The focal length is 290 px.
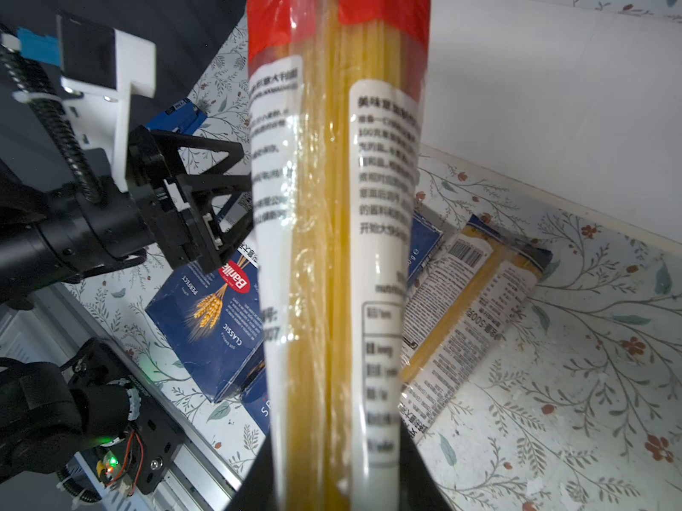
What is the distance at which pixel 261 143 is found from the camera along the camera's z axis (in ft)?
0.22

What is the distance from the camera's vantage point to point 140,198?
0.18 metres

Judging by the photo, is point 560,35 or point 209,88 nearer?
point 560,35

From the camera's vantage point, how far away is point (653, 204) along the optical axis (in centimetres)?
23.0

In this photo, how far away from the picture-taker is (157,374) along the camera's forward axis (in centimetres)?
38.1

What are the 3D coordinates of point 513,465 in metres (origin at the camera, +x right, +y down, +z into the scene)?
(0.155, 0.176, 0.262)

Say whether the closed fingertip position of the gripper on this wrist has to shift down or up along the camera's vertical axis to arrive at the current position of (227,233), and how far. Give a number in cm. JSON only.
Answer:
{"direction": "up", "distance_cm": 6.4}

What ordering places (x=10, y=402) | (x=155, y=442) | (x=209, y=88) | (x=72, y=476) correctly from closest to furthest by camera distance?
1. (x=10, y=402)
2. (x=155, y=442)
3. (x=72, y=476)
4. (x=209, y=88)

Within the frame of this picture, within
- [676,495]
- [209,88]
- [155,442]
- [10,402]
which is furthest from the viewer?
[209,88]

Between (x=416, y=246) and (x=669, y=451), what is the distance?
25.6 cm

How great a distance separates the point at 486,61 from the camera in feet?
1.00

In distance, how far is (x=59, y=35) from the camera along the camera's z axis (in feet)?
0.50

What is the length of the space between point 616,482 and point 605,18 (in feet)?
1.32

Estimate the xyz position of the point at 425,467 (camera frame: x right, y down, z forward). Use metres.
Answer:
(0.019, 0.045, 0.065)

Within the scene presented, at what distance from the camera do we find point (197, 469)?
0.34m

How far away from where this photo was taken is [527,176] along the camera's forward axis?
262 mm

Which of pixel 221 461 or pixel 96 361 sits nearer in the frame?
pixel 221 461

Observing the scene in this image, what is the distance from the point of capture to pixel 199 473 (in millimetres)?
333

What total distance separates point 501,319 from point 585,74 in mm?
235

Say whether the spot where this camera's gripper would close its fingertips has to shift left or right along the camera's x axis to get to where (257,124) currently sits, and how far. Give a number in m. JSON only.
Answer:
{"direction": "left", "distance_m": 0.019}

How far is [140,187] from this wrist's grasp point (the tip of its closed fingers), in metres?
0.18

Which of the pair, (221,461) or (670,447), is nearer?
(670,447)

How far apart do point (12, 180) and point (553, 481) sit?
44.9cm

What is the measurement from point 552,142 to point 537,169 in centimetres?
2.9

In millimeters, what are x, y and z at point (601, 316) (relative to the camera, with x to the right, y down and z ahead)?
(247, 54, 274)

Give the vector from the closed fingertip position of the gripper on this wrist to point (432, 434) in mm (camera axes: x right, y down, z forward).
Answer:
(90, 115, 188)

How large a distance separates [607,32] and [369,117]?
37.7 cm
